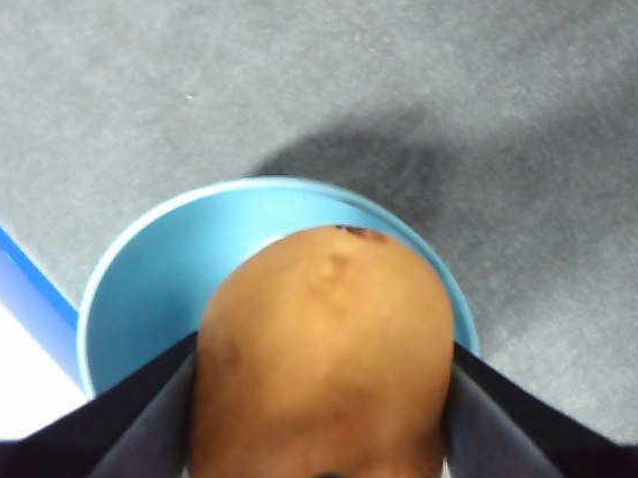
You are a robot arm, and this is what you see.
**Question:** Give me the range from the camera to the surface at [233, 334]. [mm] Reply in plain English.
**Answer:** The surface at [233, 334] sits about 93 millimetres away.

**Question:** Tell me the distance between the camera and the surface at [151, 183]. [mm] Reply in plain English.
**Answer:** About 194 millimetres.

**Question:** Estimate depth: the bowl at pixel [148, 303]. [mm] Reply in plain English. Don't guess: give none if it isn't shown.
**Answer:** Somewhere near 172 millimetres.

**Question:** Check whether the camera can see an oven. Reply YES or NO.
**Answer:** NO

**Question:** Give a pixel on the potato, and its distance along the optical axis in mm. Don't guess: give none if it isn't shown.
**Answer:** [325, 361], 86 millimetres

**Question:** Where in the image can you see a blue strip? Don't guess: give none if it isn't shown.
**Answer:** [5, 269]

